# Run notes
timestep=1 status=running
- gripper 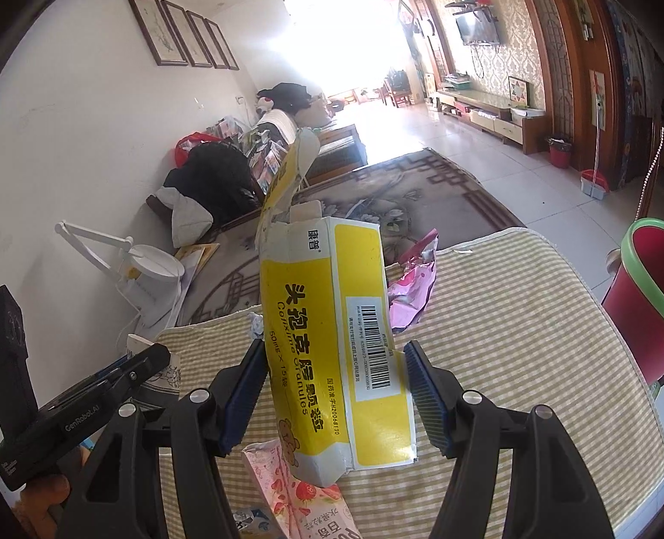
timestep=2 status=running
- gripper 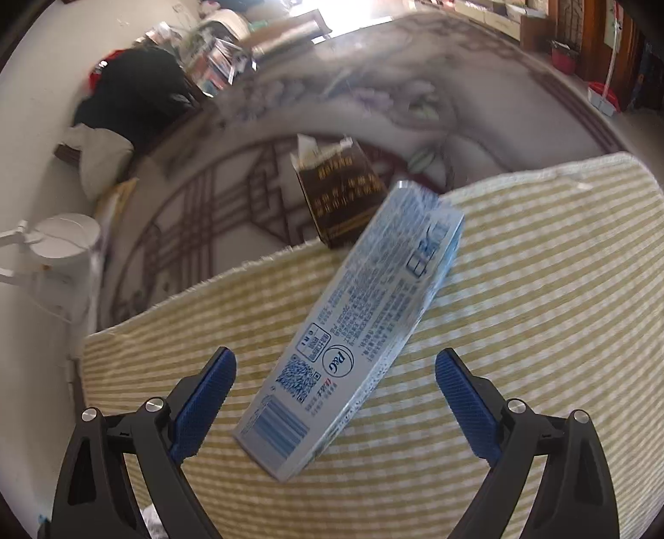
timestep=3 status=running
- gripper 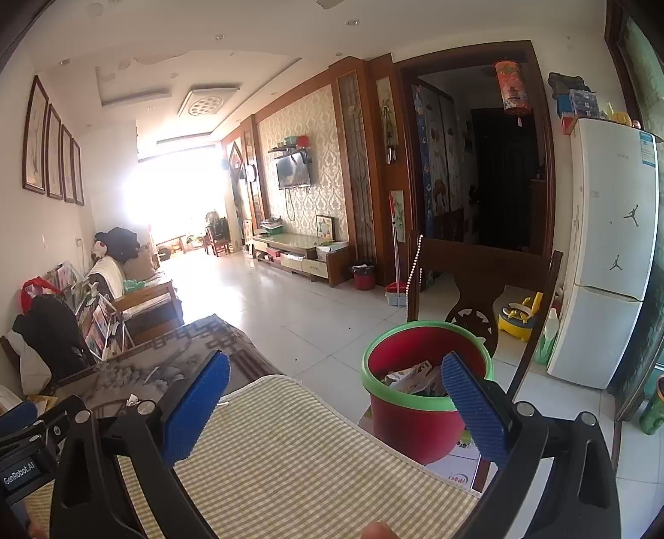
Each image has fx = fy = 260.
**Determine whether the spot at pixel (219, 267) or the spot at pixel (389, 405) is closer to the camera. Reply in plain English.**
Pretty sure it's the spot at pixel (389, 405).

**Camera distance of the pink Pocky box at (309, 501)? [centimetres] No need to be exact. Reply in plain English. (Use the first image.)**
Its depth is about 16 cm.

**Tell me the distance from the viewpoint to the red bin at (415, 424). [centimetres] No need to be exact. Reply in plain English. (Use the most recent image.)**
The camera is 35 cm from the red bin at (415, 424).

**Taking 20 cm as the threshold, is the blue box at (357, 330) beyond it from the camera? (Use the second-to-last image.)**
No

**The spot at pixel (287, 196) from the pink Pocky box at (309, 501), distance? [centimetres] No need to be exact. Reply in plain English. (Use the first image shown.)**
Straight line: 24 cm.

